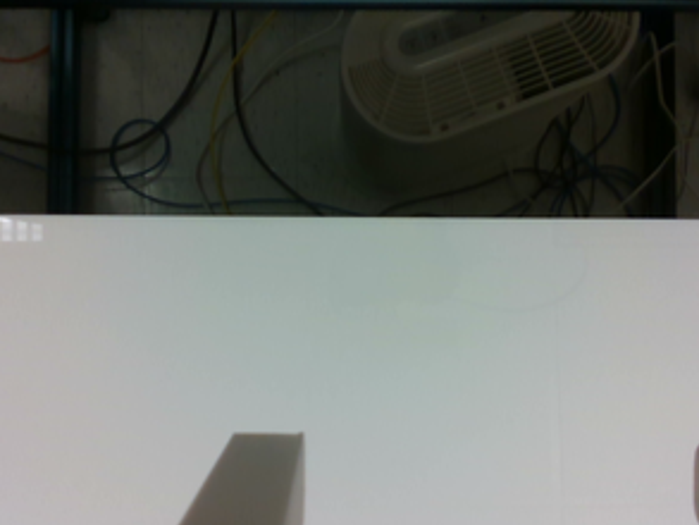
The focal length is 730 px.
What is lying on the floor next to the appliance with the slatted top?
A tangle of cables is lying on the floor next to it.
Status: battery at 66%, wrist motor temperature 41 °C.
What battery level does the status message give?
66%
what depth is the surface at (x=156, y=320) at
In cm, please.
45.1
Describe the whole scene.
A smooth, empty white surface fills most of the view, with part of a grey gripper finger showing at the bottom. Past the edge of the surface is a darker floor area with dark frame posts, a pale appliance with a slatted grille, and black, blue, yellow and white cables.
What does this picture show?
It shows a plain white surface in the foreground, with a pale grilled appliance and loose cables on a dim floor beyond its edge.
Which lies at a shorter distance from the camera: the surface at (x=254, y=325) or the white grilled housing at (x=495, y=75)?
surface at (x=254, y=325)
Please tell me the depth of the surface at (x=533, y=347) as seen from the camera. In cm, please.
45.1
